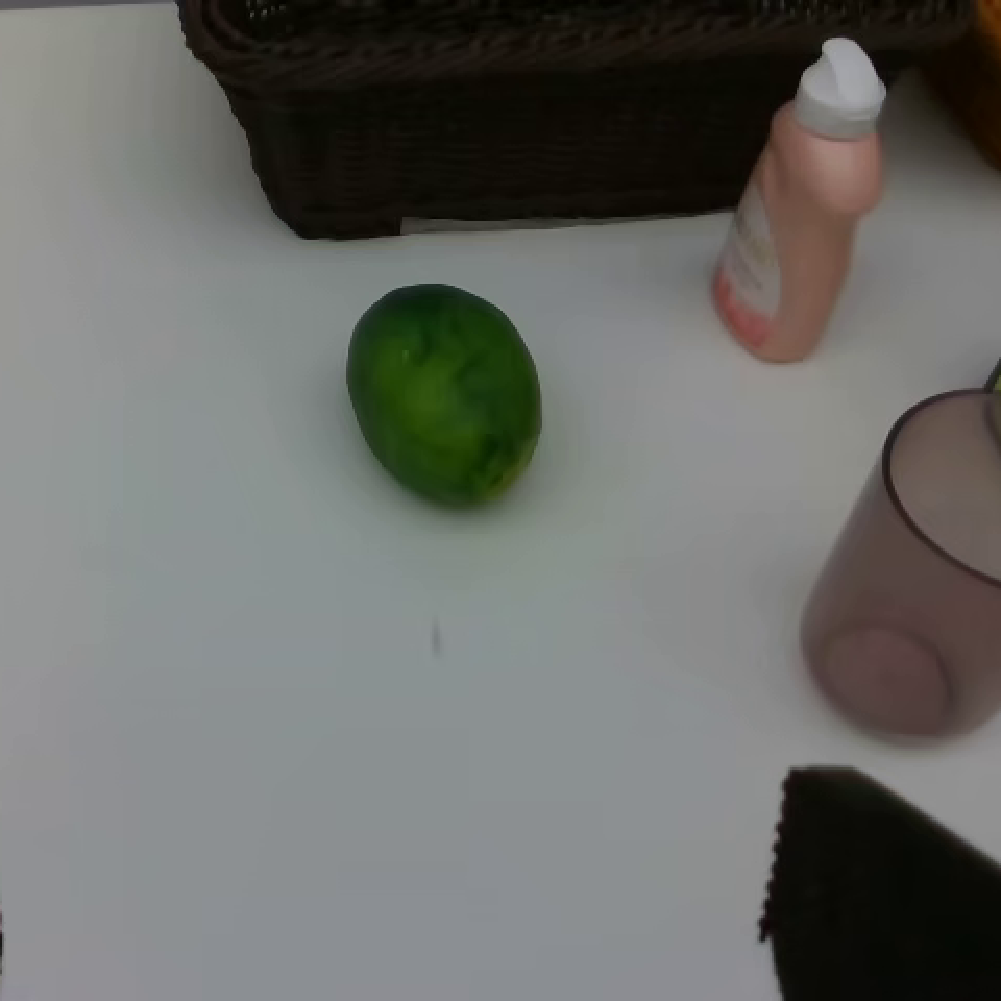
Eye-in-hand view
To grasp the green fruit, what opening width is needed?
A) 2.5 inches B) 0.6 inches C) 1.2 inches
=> A)
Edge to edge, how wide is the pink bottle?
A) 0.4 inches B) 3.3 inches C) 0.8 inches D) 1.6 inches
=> D)
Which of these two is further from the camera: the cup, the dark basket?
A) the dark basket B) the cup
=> A)
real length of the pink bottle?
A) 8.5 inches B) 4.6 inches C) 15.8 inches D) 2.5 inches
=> B)
